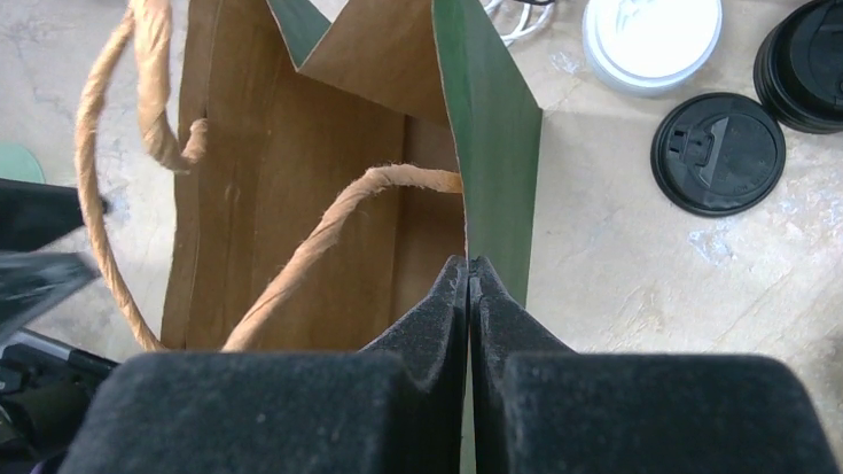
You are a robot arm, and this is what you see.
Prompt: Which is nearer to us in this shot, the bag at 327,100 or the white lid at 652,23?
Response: the bag

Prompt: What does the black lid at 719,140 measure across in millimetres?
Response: 87mm

